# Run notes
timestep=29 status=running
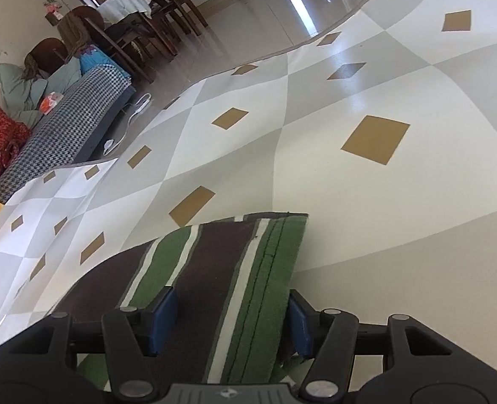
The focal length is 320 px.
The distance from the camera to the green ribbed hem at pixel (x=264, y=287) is 13.3 cm.
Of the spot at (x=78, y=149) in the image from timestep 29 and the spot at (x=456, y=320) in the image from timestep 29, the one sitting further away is the spot at (x=78, y=149) in the image from timestep 29.
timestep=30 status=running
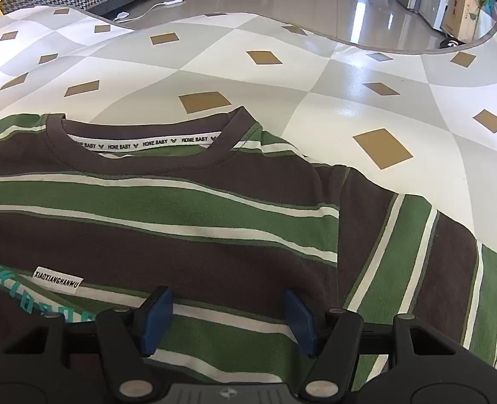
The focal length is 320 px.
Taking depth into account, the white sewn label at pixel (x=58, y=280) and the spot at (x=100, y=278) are 2.6 cm apart.
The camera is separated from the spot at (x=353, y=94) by 37.0 cm.
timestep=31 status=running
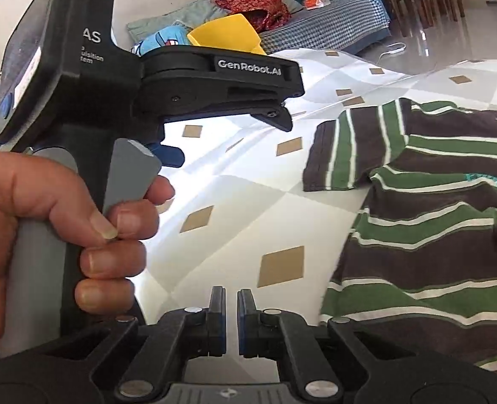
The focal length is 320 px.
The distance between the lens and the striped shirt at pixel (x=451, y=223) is 23.2 cm.
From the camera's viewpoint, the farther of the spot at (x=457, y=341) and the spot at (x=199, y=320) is the spot at (x=457, y=341).
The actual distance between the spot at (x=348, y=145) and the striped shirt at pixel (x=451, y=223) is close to 21.9 cm.
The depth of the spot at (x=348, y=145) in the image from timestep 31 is 42.6 cm.
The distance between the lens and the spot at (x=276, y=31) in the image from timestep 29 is 161.8 cm.
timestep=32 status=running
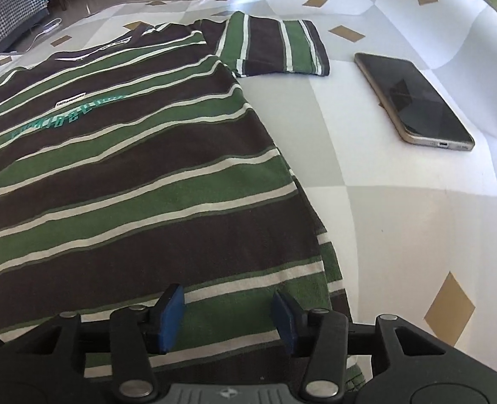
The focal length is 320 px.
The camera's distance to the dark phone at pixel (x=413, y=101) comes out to 26.1 cm.
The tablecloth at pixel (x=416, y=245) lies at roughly 18.3 cm from the camera.
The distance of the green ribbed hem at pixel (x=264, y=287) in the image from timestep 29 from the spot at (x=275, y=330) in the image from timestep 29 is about 2.1 cm.
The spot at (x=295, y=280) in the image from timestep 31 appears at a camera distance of 27.2 cm.
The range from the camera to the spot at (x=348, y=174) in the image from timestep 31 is 37.6 cm.
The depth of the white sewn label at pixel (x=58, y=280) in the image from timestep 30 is 14.9 cm.
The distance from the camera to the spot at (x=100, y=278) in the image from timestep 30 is 15.5 cm.
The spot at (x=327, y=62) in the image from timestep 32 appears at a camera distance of 30.8 cm.
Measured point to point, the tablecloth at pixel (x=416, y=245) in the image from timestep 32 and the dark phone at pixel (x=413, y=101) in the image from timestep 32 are 15.4 cm apart.
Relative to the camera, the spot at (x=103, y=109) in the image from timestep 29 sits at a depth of 167.5 cm.
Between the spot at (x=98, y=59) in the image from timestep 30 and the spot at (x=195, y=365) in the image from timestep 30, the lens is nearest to the spot at (x=195, y=365) in the image from timestep 30.
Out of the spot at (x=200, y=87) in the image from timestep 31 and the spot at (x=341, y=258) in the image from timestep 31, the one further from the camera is the spot at (x=341, y=258) in the image from timestep 31.
